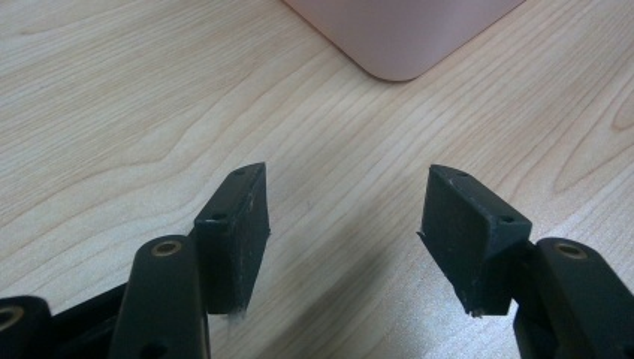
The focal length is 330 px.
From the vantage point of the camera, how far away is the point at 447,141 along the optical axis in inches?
5.81

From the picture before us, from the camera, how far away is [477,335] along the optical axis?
11.4cm

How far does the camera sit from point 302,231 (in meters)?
0.128

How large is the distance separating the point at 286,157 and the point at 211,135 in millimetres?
36

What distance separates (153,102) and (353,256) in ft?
0.378

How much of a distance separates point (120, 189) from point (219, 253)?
0.278 ft

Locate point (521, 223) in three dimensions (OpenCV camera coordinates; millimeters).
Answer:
(45, 10, 71)

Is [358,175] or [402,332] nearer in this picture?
[402,332]

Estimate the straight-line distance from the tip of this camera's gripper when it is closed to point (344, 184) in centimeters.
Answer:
2.4

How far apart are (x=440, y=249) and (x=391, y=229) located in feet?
0.122

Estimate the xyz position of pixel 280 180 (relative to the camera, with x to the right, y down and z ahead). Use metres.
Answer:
(-0.015, 0.000, 0.137)

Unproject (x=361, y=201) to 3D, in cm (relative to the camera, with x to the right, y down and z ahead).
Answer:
(1.8, 0.9, 13.4)

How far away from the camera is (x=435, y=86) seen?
0.160 m

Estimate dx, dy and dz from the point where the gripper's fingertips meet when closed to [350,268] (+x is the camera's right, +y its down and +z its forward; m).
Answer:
(0.003, 0.026, 0.009)

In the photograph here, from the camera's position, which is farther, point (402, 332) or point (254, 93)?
point (254, 93)

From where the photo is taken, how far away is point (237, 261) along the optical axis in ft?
0.249

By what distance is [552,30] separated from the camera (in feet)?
0.588

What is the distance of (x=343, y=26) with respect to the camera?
5.97 inches

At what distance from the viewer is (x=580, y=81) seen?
0.165 metres

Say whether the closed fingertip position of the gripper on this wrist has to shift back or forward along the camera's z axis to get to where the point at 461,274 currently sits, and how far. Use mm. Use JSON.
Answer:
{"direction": "back", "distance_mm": 31}

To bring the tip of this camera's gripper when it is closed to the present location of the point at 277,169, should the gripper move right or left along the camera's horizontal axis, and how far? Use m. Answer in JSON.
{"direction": "left", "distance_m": 0.027}

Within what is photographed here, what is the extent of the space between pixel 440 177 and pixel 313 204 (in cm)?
5.6

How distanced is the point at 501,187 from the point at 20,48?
0.791ft

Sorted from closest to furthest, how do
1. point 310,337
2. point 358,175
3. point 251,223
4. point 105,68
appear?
1. point 251,223
2. point 310,337
3. point 358,175
4. point 105,68

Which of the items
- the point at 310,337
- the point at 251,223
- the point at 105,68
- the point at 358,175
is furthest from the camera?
the point at 105,68

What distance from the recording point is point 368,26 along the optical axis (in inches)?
5.45

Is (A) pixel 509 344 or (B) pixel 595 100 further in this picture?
(B) pixel 595 100
